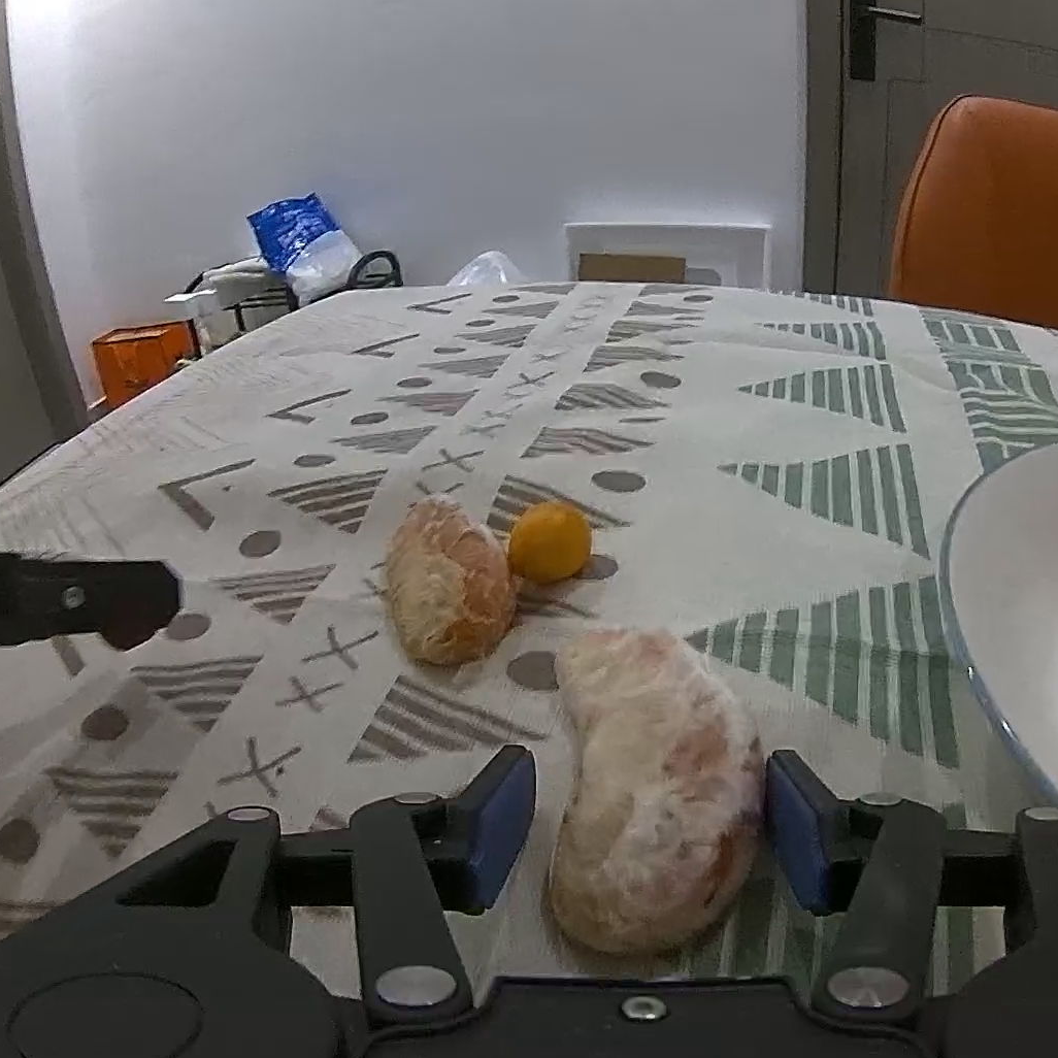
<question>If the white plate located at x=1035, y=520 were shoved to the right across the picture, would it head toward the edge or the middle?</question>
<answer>the edge</answer>
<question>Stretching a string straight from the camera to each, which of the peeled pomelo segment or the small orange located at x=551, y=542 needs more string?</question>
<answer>the small orange</answer>
